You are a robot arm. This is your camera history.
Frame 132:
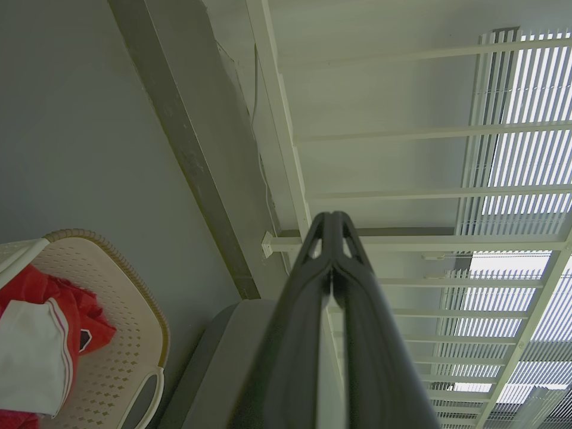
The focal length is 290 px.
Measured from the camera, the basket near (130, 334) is 502 millimeters away.
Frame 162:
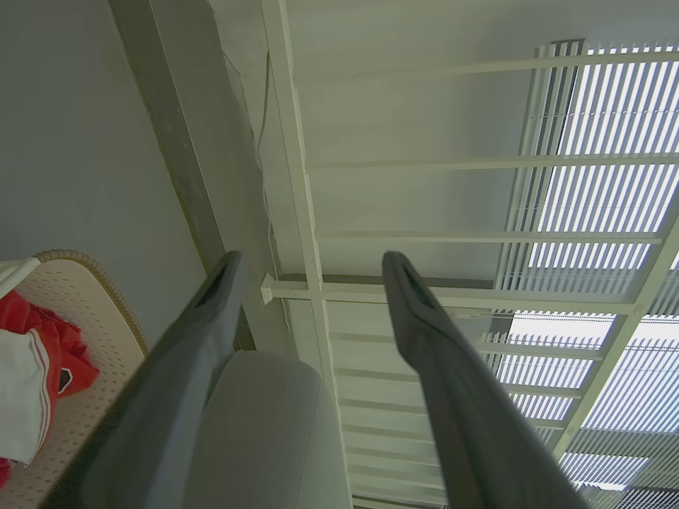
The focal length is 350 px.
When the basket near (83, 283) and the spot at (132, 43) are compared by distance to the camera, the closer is the basket near (83, 283).
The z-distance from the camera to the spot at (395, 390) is 1313 millimeters.
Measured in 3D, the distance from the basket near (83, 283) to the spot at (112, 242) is 211 millimeters.
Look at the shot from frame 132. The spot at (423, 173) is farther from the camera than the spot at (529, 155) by 247 millimeters.
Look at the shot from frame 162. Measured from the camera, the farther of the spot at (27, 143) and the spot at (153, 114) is the spot at (153, 114).
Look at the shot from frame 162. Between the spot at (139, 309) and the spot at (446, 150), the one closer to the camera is the spot at (139, 309).
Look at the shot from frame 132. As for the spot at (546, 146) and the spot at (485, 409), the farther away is the spot at (485, 409).
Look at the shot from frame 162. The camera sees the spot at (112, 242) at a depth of 544 millimeters.
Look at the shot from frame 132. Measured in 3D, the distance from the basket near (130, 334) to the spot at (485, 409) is 1849 millimeters.
